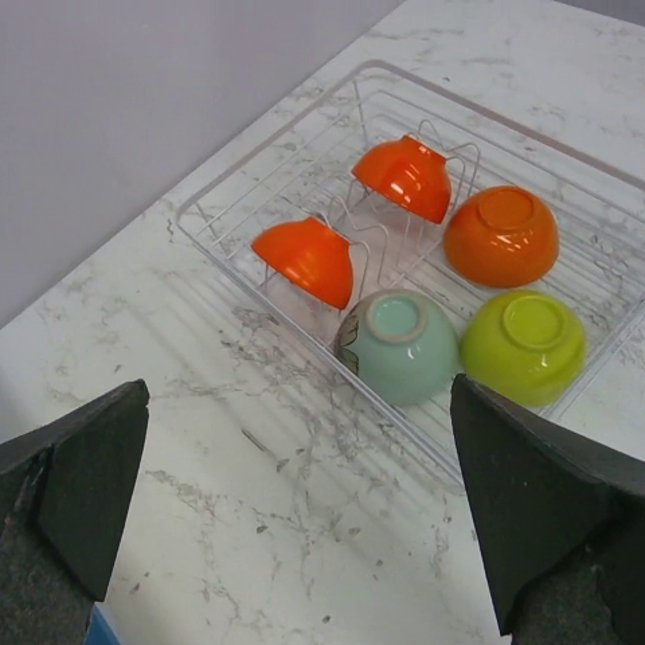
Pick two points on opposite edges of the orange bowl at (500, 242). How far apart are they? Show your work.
Actual span: about 11.0 cm
Opposite edges: (444, 236), (558, 236)
Span in pixels = 558 - 444 = 114 px
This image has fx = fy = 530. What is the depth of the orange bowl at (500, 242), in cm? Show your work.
Distance from the camera = focal length * actual span / span in pixels = 530 * 11.0 / 114 = 51.1 cm
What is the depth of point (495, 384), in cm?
46.5
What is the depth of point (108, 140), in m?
0.626
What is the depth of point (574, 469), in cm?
8.2
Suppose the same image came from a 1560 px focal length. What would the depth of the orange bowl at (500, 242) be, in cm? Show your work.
Distance from the camera = focal length * actual span / span in pixels = 1560 * 11.0 / 114 = 150.5 cm
